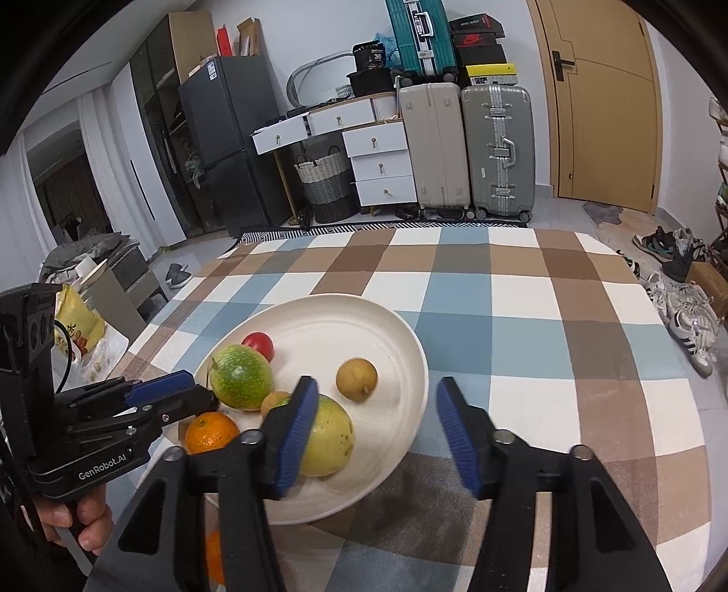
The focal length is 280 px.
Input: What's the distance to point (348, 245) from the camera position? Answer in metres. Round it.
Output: Around 0.5 m
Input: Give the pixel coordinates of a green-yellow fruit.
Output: (330, 435)
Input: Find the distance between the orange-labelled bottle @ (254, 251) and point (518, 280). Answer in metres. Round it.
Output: I don't see an orange-labelled bottle.
